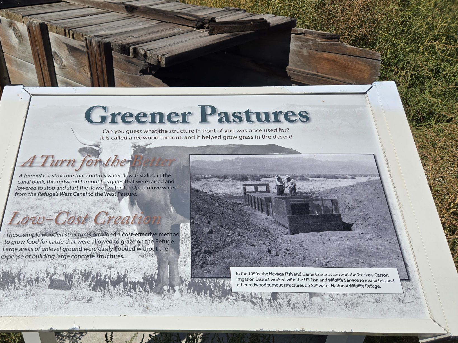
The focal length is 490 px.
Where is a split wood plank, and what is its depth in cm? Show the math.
Location: (41, 53)
Endpoints: (34, 20), (48, 86)
Span in the image = sqrt((48 - 34)^2 + (86 - 20)^2) = 67 px
Actual span: about 38.0 cm
Distance = focal length * actual span / span in the image = 490 * 38.0 / 67 = 277.9 cm
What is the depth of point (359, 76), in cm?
237.2
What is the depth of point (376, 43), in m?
3.440
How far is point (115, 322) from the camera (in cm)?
136.6
